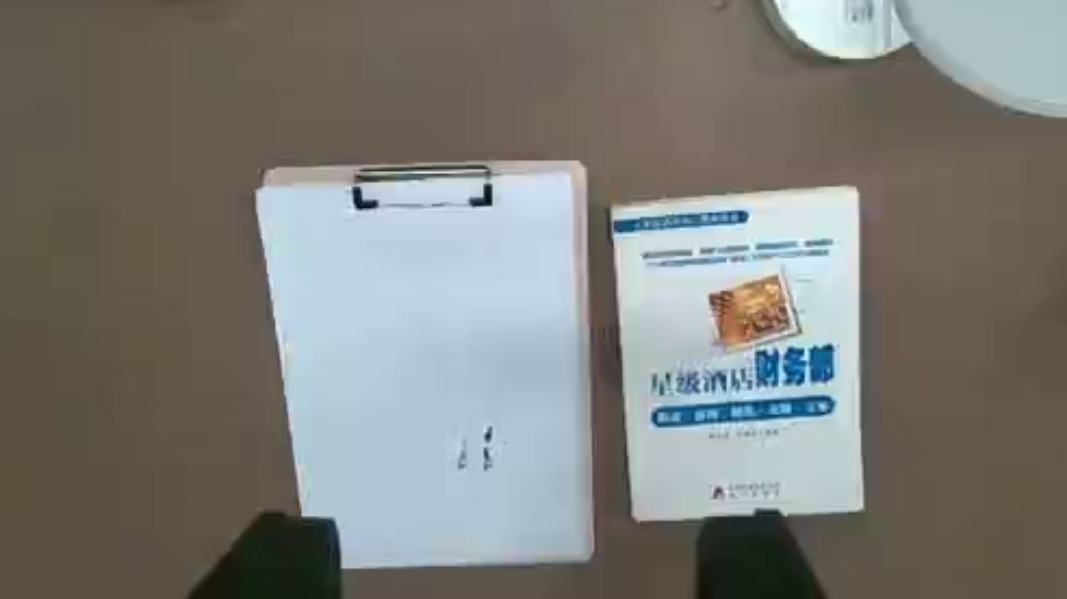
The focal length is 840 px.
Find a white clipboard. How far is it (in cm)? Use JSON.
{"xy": [428, 283], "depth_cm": 59.0}
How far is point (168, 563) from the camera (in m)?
0.65
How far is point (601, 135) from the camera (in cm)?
57.4
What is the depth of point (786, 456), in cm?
61.5
